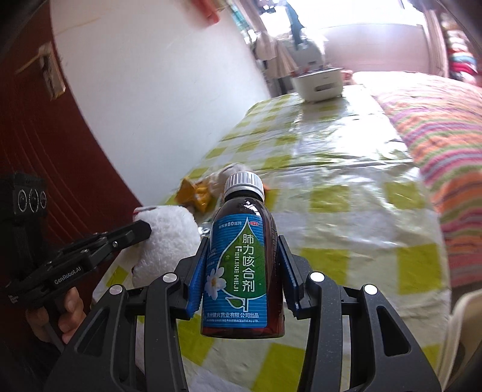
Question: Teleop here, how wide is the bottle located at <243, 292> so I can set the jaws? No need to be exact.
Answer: 4 centimeters

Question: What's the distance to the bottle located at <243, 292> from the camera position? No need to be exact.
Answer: 8 centimeters

